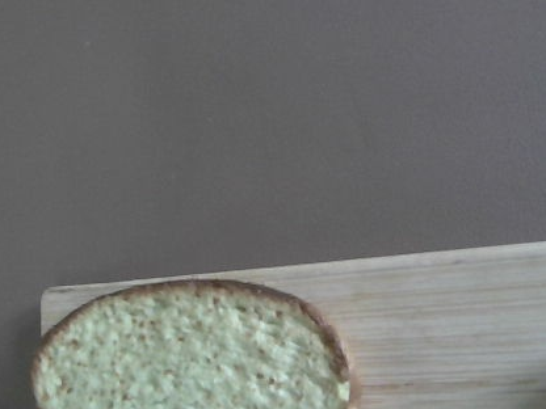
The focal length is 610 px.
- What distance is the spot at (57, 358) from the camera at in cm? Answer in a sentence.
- The depth is 18 cm.
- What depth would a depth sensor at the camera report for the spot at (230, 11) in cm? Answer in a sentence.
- I'd estimate 24 cm.
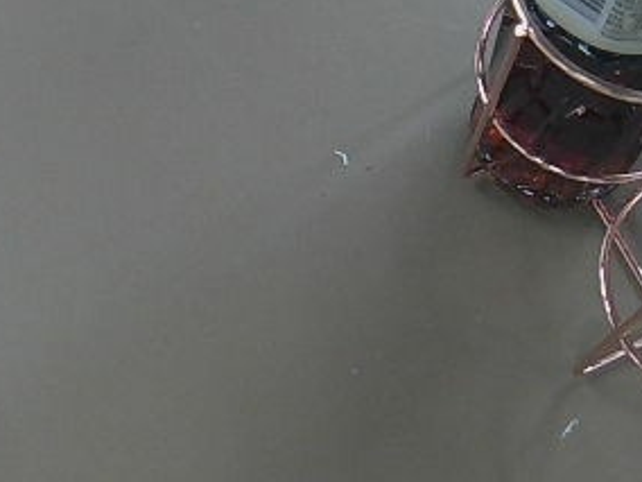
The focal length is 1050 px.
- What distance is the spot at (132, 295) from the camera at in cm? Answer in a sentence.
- The depth is 40 cm.
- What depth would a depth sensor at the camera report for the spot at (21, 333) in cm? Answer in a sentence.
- I'd estimate 39 cm.
